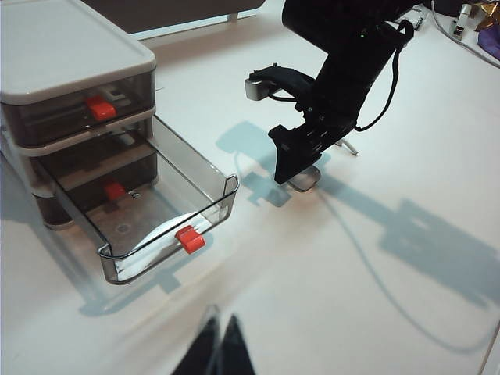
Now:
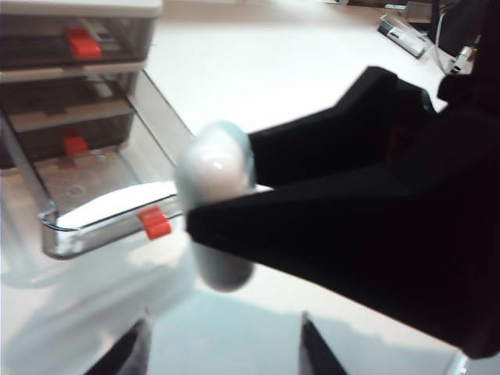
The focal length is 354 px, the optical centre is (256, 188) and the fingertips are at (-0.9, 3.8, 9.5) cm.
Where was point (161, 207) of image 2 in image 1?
[193, 225]
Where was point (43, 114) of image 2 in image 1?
[83, 171]
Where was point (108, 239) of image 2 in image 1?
[157, 260]
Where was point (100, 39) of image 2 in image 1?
[114, 97]
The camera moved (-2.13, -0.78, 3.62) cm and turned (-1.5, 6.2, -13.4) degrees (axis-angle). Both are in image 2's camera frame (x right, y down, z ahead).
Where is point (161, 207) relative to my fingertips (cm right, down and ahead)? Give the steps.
Same point in image 1: (193, 225)
Lens distortion: small
Corrected for the turn = (193, 225) rotated by (1.5, -6.2, 13.4) degrees = (147, 196)
Shift in x = 147 - 161 = -14 px
Pixels from centre = 147 - 256 = -109 px
Depth = (focal length * move right - pixels from centre * move ahead) / shift = (354 * (-2.13) - (-109) * 3.62) / (-14) = (-754.02 - (-394.58)) / (-14) = -359.44 / (-14) = 25.7 cm
Right of the camera = (x - centre x) * depth / focal length = (161 - 256) * 25.7 / 354 = -6.9 cm
Down from the camera = (y - centre y) * depth / focal length = (207 - 188) * 25.7 / 354 = 1.4 cm
Offset = (right, down, depth) - fingertips = (-6.9, 1.4, 25.7) - (-0.9, 3.8, 9.5) = (-6.0, -2.4, 16.2) cm
Between the fingers? no
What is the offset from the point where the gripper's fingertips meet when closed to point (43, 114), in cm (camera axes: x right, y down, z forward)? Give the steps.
Same point in image 1: (83, 171)
Lens distortion: small
Corrected for the turn = (83, 171) rotated by (1.5, -6.2, 13.4) degrees = (43, 114)
Shift in x = 43 - 43 = 0 px, too small to triangulate
Depth ≈ 28.7 cm
Right of the camera = (x - centre x) * depth / focal length = (43 - 256) * 28.7 / 354 = -17.3 cm
Down from the camera = (y - centre y) * depth / focal length = (114 - 188) * 28.7 / 354 = -6.0 cm
Offset = (right, down, depth) - fingertips = (-17.3, -6.0, 28.7) - (-0.9, 3.8, 9.5) = (-16.4, -9.8, 19.2) cm
Between the fingers? no
